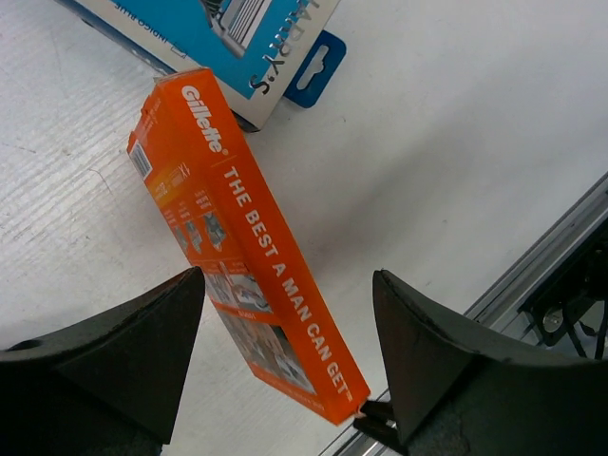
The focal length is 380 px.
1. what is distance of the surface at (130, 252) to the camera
Looks like 24.7 centimetres.
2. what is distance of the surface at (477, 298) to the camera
Looks like 36.7 centimetres.
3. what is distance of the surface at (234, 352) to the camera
Looks like 28.8 centimetres.
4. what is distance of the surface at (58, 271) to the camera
Looks like 23.5 centimetres.
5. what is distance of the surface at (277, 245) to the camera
Looks like 15.5 centimetres.
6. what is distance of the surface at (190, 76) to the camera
Looks like 13.6 centimetres.
